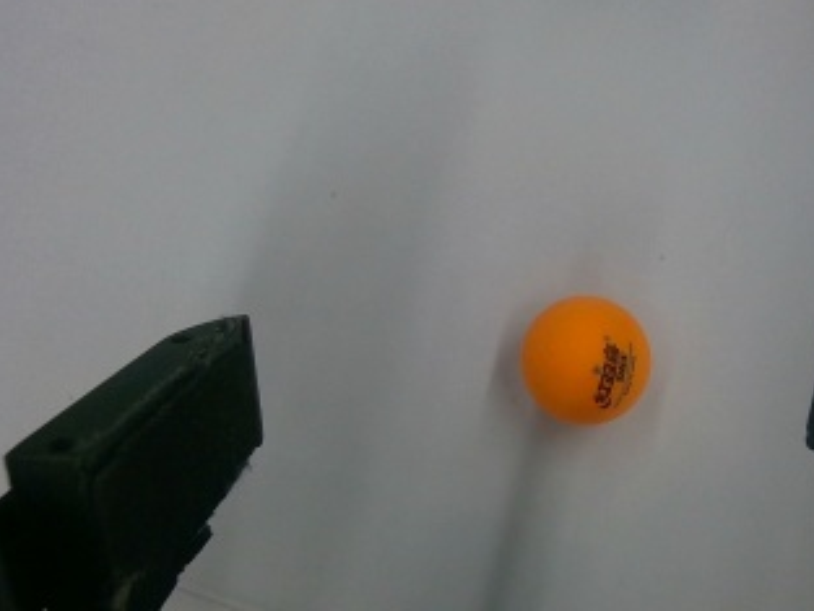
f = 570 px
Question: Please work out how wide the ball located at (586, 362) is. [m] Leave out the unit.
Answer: 0.039

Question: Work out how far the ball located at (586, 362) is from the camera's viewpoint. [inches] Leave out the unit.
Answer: 6.3

